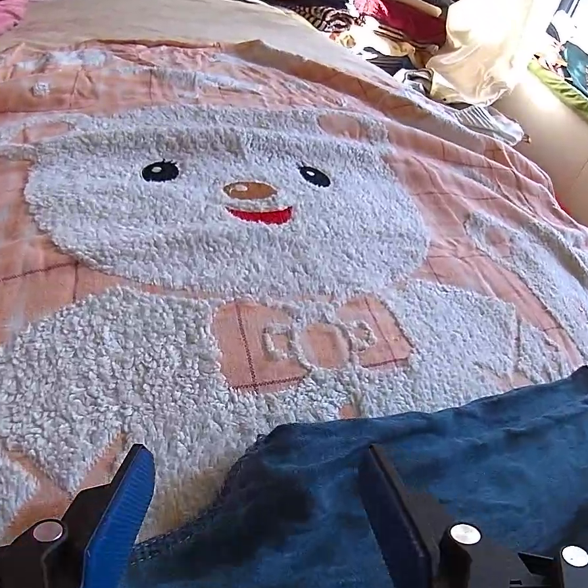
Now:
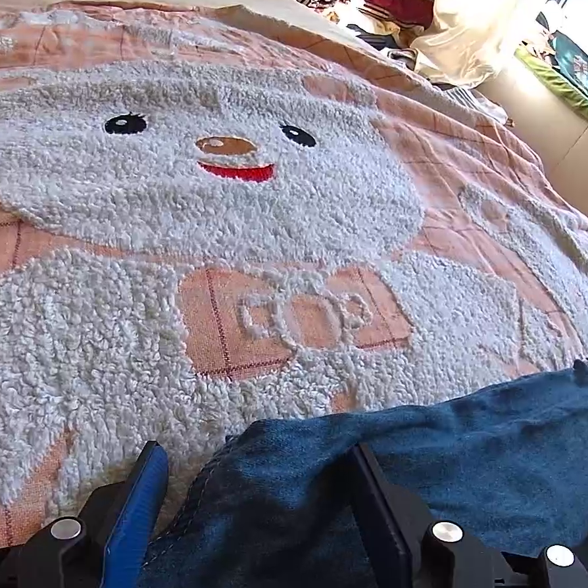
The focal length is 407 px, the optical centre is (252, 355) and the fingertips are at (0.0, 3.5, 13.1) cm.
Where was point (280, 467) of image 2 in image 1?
[300, 463]
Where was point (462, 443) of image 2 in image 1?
[454, 447]
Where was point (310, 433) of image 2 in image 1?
[329, 434]
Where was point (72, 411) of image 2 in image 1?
[127, 416]
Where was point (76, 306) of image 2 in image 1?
[129, 334]
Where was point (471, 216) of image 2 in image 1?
[475, 242]
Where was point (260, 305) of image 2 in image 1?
[281, 332]
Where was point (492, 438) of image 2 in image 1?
[479, 443]
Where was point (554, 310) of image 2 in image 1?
[553, 327]
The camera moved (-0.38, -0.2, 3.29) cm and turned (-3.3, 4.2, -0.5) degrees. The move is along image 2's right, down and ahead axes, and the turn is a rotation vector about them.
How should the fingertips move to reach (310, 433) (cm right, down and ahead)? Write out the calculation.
Match in image 1: (329, 434)
Lens distortion: small
Without the rotation = (329, 434) rotated by (3.3, -4.2, 0.5) degrees = (297, 410)
Disparity in y = 410 - 433 = -23 px
Pixels from centre = 410 - 355 = 55 px
Depth = (focal length * move down - pixels from centre * move ahead) / disparity = (407 * (-0.2) - 55 * 3.29) / (-23) = (-81.4 - 180.95) / (-23) = -262.35 / (-23) = 11.4 cm
Right of the camera = (x - centre x) * depth / focal length = (310 - 252) * 11.4 / 407 = 1.6 cm
Down from the camera = (y - centre y) * depth / focal length = (433 - 355) * 11.4 / 407 = 2.2 cm
From the fingertips = (right, down, depth) - fingertips = (1.6, 2.2, 11.4) - (0.0, 3.5, 13.1) = (1.6, -1.3, -1.7) cm
Would the fingertips close on that exact spot? maybe
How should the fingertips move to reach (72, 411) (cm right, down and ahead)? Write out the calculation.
Match in image 1: (127, 416)
Lens distortion: too large to triangulate
Depth by eye ~ 11.6 cm
Right of the camera ~ -5.6 cm
Down from the camera ~ 1.7 cm
From the fingertips = (right, down, depth) - fingertips = (-5.6, 1.7, 11.6) - (0.0, 3.5, 13.1) = (-5.6, -1.8, -1.5) cm
Would the fingertips close on that exact spot? no
